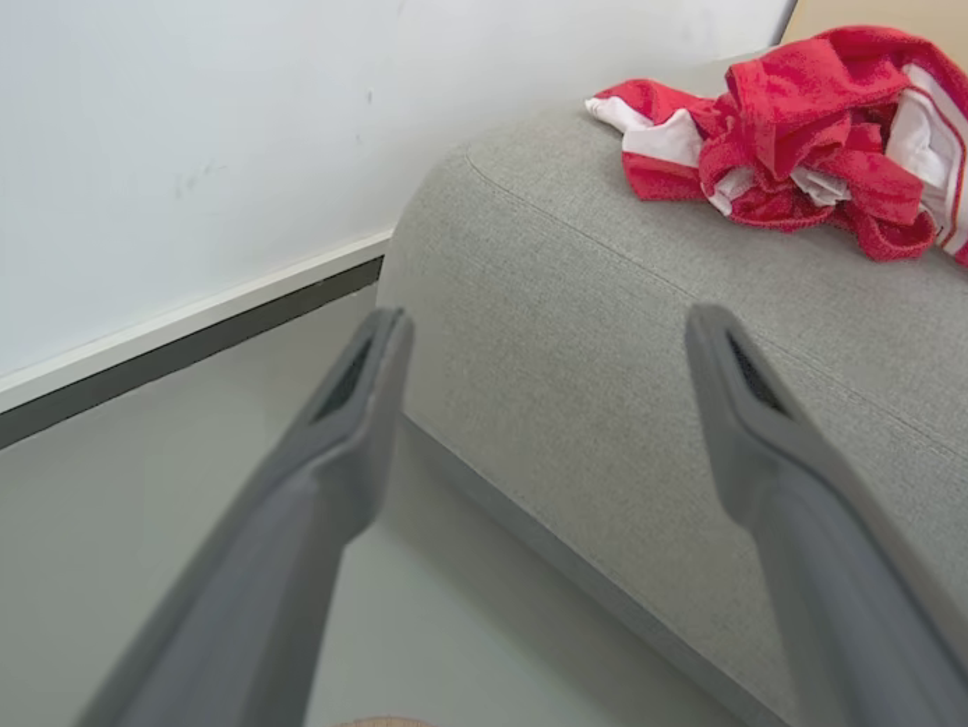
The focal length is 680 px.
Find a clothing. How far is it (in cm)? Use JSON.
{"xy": [850, 140], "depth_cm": 40.6}
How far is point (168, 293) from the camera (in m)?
0.640
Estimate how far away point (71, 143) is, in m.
0.499
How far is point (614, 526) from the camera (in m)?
0.467
